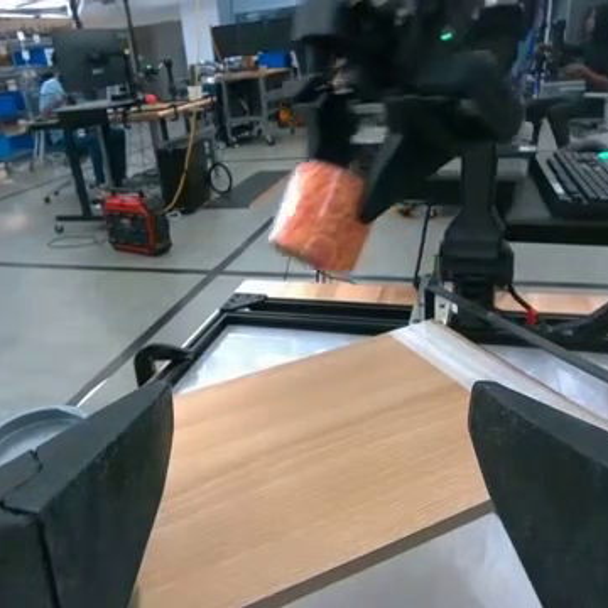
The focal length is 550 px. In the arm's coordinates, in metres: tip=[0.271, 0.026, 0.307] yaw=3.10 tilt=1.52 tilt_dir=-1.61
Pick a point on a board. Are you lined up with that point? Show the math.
Board: at (318, 448)
Going straight down, the gripper lands: below the picture
Gap right in the picture ≈ 0.008 m
Gap up in the picture ≈ 0.198 m
Picture right, in the arm's axes = (cos(yaw), sin(yaw)) = (cos(3.10), sin(3.10)) = (-0.999, 0.042)
Picture up, in the arm's axes = (-sin(yaw), cos(yaw)) = (-0.042, -0.999)
Move = gap right × picture right + gap up × picture up = 0.008 × (-0.999, 0.042) + 0.198 × (-0.042, -0.999) = (-0.016, -0.197) m
Goal = tip + move = (0.271, 0.026) + (-0.016, -0.197) = (0.255, -0.171) m
Length of the move = √((-0.016)² + (-0.197)²) = 0.198 m
Lined up (within 0.02 m)? 0.198 ≥ 0.02, so no
